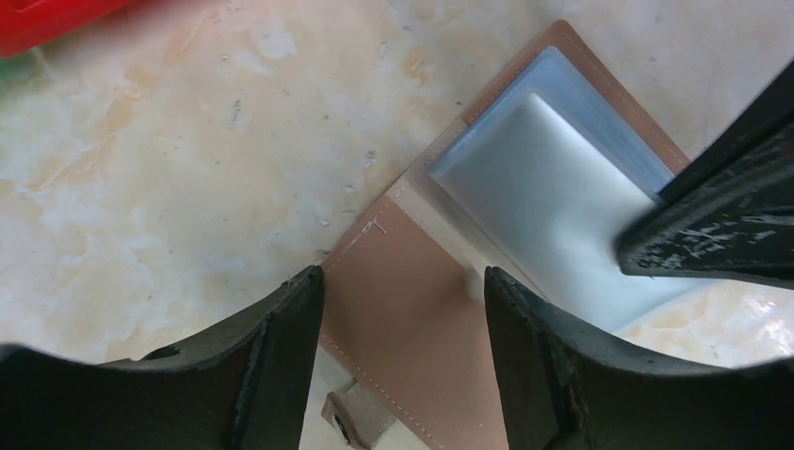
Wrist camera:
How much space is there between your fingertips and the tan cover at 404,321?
21 mm
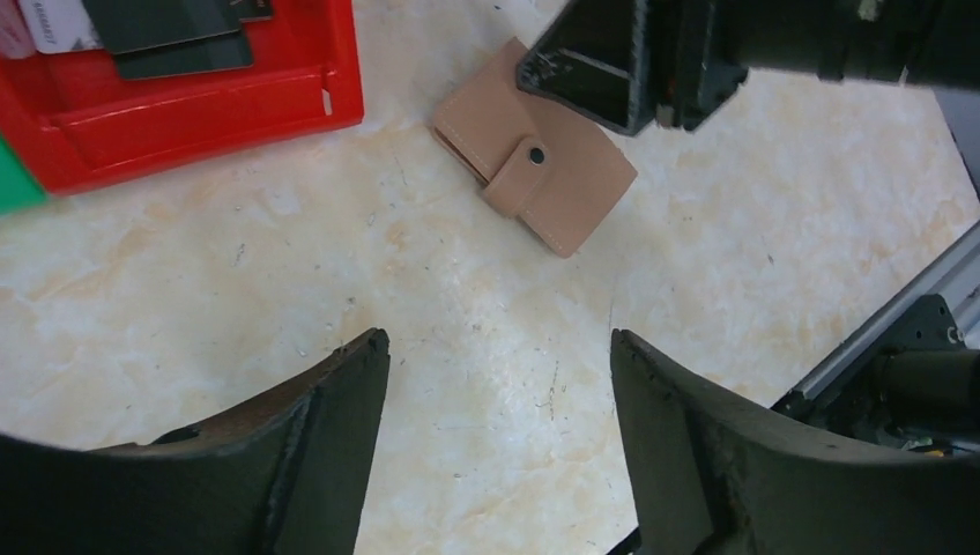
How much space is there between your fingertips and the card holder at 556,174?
152 mm
